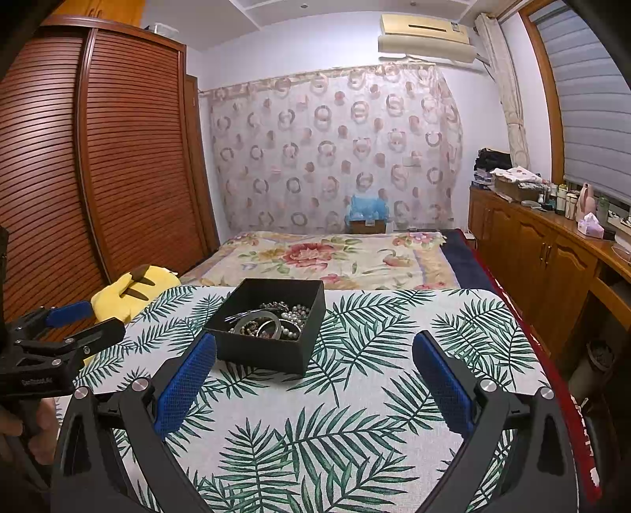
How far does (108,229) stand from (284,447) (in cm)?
101.7

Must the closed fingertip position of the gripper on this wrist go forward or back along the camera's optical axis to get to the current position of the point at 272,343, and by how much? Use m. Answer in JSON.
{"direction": "forward", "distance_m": 0.119}

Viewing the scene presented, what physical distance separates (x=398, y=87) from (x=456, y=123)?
0.586m

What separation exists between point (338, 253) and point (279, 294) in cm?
93.8

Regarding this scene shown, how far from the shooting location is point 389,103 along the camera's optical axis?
5.435 feet

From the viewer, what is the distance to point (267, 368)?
275 mm

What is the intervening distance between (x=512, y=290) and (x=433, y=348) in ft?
5.587

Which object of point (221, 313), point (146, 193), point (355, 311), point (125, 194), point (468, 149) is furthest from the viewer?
point (468, 149)

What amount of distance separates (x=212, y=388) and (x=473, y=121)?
8.085ft

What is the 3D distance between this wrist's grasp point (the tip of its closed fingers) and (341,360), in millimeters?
173

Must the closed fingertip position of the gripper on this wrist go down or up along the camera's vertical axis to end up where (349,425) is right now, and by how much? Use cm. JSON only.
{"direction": "down", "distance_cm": 11.8}

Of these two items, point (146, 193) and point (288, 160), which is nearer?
point (146, 193)

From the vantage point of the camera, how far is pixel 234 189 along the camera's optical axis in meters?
2.218

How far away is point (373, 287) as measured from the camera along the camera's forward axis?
93.8 centimetres

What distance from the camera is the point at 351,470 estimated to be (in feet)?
0.504

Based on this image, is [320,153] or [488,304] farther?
[320,153]

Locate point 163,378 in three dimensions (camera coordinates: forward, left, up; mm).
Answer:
(69, 54, -41)

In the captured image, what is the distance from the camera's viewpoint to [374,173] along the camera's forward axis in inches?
77.57

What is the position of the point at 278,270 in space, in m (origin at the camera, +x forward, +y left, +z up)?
(1.158, 0.172, -0.020)

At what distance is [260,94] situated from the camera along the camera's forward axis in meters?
1.787

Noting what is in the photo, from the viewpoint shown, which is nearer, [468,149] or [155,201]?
[155,201]

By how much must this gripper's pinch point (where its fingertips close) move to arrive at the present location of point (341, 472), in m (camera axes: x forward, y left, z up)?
(0.024, -0.022, -0.142)

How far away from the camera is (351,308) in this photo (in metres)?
0.371

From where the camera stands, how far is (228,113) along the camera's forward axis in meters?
1.895

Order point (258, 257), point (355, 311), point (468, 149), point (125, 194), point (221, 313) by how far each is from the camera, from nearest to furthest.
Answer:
1. point (221, 313)
2. point (355, 311)
3. point (125, 194)
4. point (258, 257)
5. point (468, 149)

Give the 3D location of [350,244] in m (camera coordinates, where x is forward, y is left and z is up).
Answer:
(1.348, -0.202, 0.120)

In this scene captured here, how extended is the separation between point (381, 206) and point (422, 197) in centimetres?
38.9
